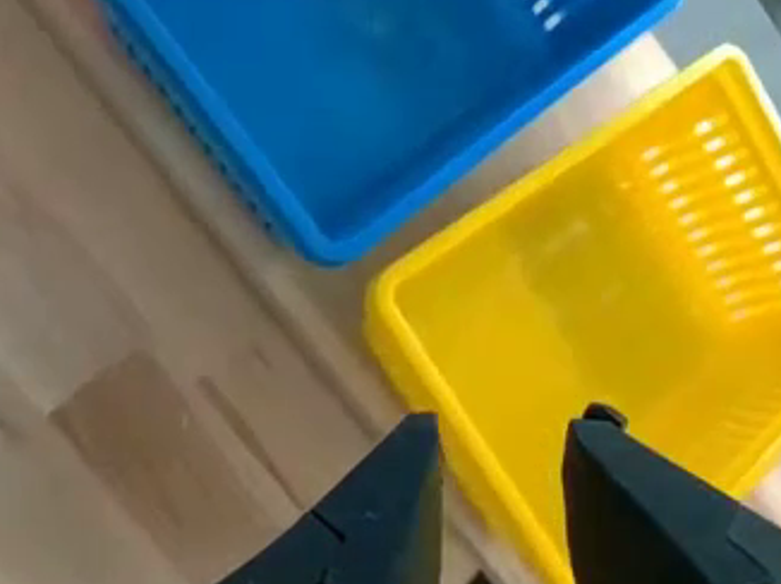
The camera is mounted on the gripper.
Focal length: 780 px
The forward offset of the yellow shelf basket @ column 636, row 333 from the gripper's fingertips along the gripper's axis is 0.189 metres.
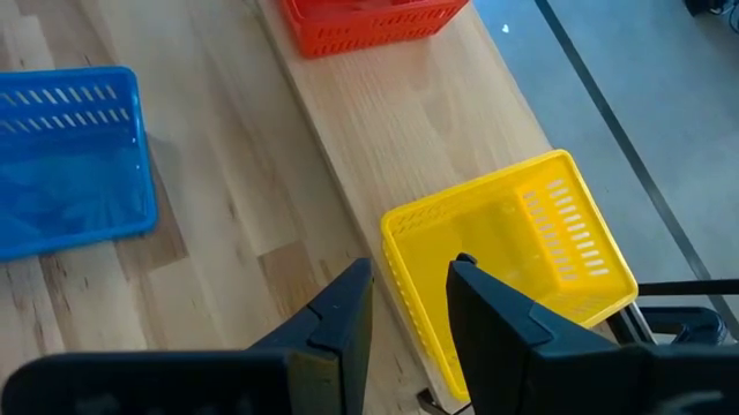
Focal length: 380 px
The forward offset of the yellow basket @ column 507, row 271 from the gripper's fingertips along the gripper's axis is 0.167 metres.
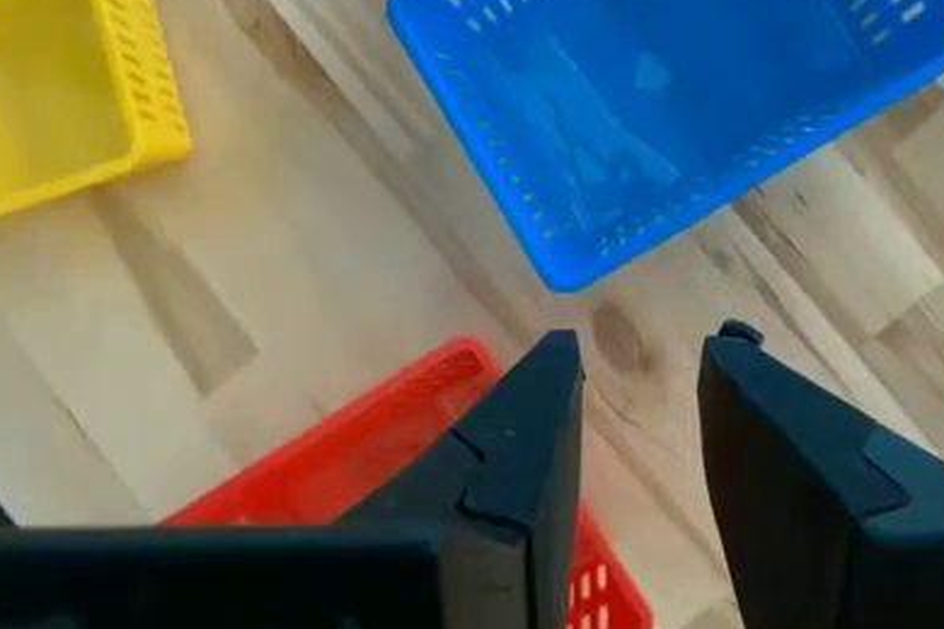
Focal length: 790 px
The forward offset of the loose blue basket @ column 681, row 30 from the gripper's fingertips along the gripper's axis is 0.206 metres.
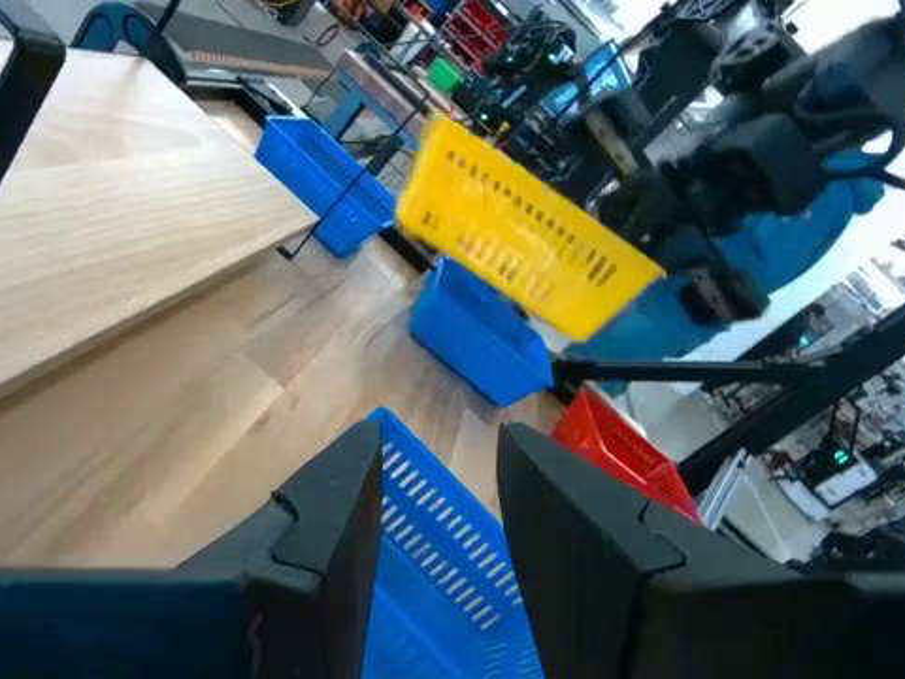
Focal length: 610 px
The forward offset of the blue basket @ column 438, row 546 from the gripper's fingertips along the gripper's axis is 0.198 metres.
